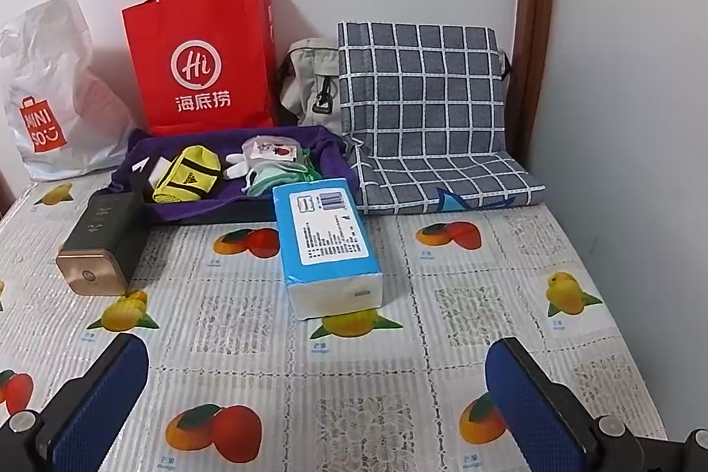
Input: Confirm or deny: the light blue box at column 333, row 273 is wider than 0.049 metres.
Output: Yes.
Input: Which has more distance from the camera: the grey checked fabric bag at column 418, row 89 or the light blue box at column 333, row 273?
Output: grey checked fabric bag
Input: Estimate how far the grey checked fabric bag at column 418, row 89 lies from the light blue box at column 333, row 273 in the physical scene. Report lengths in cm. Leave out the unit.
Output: 35.4
